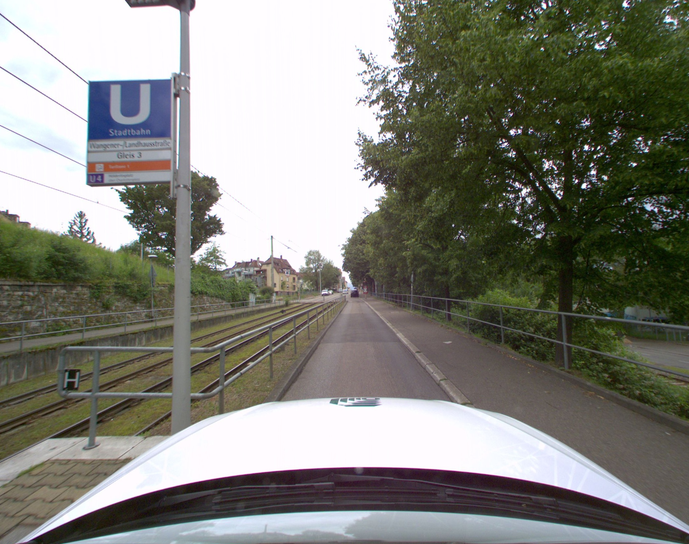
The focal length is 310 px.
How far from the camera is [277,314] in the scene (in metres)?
30.0

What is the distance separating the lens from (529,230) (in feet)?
23.2

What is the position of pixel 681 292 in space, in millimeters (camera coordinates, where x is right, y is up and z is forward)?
(5847, -359, 5171)

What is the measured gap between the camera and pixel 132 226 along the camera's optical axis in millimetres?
30401

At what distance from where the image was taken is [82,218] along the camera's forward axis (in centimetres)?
6578

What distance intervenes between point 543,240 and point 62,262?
17.9 meters

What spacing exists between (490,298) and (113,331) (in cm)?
1788

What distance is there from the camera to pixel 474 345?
22.6 feet

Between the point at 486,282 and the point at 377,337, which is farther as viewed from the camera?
the point at 486,282

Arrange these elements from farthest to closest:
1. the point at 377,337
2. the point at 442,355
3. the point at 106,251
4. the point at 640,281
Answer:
the point at 106,251, the point at 377,337, the point at 442,355, the point at 640,281

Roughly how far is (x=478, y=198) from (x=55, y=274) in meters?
16.9

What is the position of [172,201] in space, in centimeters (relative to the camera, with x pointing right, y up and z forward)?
(-146, 59, 267)

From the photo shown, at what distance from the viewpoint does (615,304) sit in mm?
6648

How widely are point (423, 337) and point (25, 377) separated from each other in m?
11.6

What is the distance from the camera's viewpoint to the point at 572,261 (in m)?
6.21

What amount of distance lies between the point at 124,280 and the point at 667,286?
21488 mm

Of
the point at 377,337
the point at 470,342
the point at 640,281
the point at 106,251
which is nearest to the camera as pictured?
the point at 640,281

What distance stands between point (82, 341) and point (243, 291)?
895 inches

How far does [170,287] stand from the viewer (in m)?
21.6

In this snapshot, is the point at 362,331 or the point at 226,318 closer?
the point at 362,331

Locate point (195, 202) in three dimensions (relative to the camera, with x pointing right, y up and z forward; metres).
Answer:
(-1.28, 0.59, 2.70)

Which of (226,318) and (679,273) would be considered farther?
(226,318)

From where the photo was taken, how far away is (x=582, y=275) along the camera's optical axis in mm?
6099
